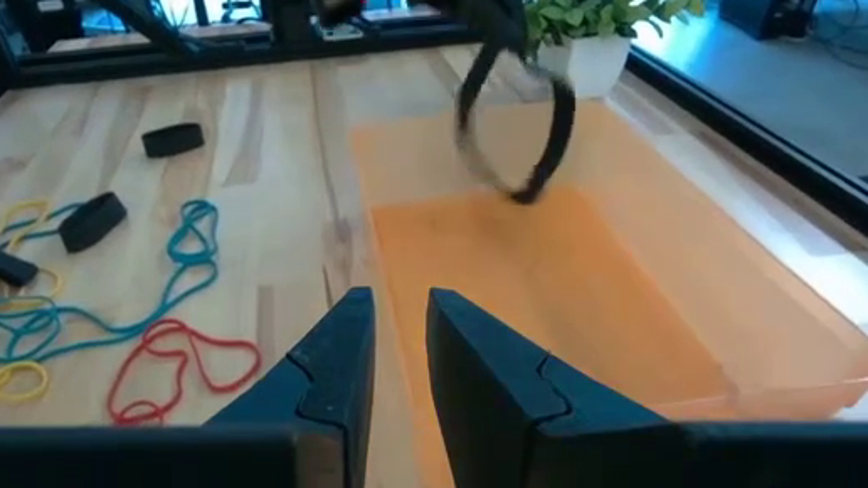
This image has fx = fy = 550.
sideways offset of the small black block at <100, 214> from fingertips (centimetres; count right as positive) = -20
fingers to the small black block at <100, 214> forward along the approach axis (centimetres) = 29
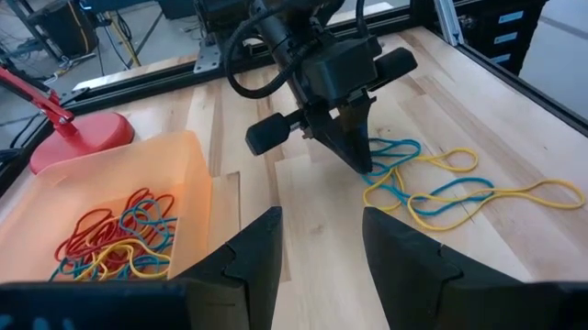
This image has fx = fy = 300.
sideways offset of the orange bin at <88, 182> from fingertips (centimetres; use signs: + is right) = -26
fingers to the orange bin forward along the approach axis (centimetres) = 23
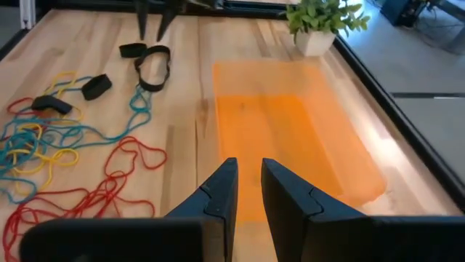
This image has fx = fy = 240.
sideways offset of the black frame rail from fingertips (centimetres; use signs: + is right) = +31
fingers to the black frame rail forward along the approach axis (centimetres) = 19
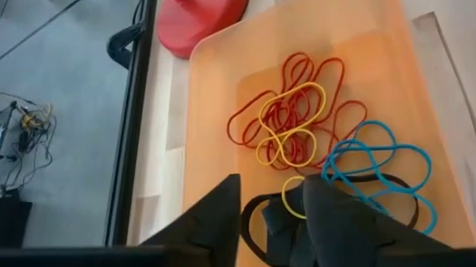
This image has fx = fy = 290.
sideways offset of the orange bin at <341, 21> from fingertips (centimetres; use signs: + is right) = +7
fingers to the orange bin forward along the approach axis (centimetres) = 19
